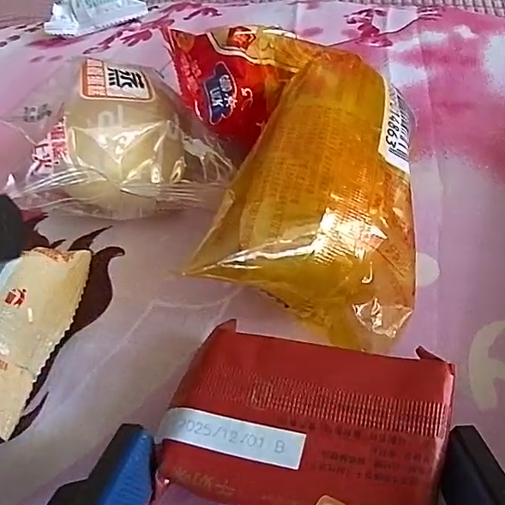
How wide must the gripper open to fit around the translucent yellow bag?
That'd be about 52 mm.
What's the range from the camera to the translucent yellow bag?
Looks like 126 mm.
